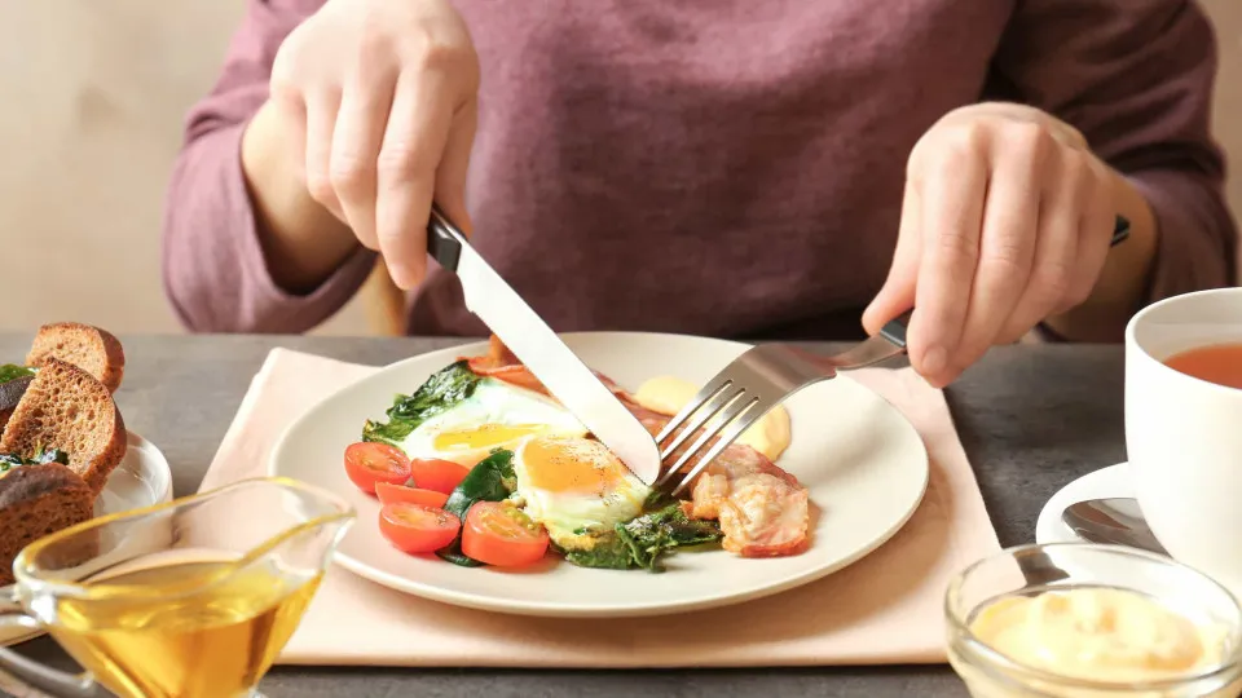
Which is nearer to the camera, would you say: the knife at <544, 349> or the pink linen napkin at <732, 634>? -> the pink linen napkin
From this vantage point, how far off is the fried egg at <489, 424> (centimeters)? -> 76.7 cm
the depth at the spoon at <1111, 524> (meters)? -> 0.680 m
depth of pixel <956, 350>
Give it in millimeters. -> 779 mm
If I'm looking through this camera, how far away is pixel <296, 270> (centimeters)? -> 98.5 cm
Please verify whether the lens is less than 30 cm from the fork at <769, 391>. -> no
